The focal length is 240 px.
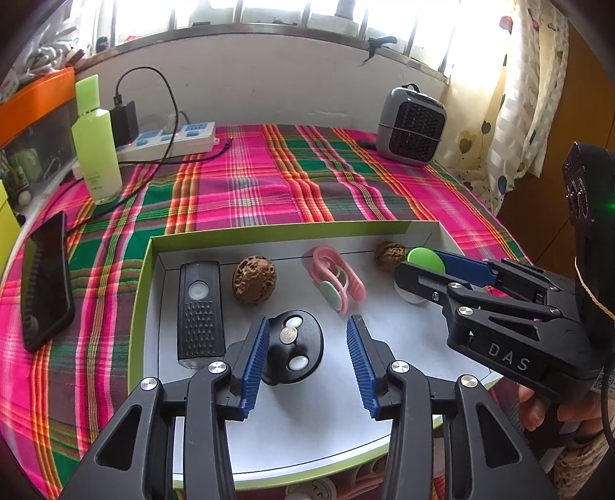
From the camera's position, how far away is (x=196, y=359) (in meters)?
0.105

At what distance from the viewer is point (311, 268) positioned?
171 millimetres

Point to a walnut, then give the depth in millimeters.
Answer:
[255, 280], 136 millimeters

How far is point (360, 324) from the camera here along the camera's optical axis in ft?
0.351

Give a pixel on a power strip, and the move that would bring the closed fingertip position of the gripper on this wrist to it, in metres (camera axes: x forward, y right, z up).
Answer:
(169, 140), offset (0.130, -0.193, 0.204)

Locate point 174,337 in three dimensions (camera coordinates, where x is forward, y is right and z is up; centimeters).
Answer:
(12.6, -8.3, -4.8)

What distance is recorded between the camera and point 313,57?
14.42 inches

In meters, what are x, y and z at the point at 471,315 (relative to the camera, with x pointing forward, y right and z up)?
(0.079, 0.068, -0.022)

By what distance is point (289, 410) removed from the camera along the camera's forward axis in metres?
0.113

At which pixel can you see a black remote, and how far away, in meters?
(200, 308), 0.122 meters

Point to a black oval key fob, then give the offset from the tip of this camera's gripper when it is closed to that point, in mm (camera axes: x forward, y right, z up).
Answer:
(294,346), offset (-14, -6, -9)

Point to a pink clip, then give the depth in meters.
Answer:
(335,283), 0.154 meters

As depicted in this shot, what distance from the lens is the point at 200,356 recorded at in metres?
0.104

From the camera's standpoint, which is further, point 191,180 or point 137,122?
point 137,122

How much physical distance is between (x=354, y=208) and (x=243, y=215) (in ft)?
0.377

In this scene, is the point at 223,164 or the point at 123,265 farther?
the point at 223,164

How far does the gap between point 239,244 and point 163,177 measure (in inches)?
6.83

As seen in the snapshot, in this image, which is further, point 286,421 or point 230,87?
point 230,87

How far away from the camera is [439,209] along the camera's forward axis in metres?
0.284

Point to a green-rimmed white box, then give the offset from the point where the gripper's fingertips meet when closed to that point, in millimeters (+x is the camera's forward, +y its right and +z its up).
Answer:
(148,277), offset (-8, -98, 25)

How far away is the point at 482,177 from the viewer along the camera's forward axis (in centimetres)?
54.9

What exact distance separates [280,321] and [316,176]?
0.661 feet

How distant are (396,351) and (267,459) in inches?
4.22
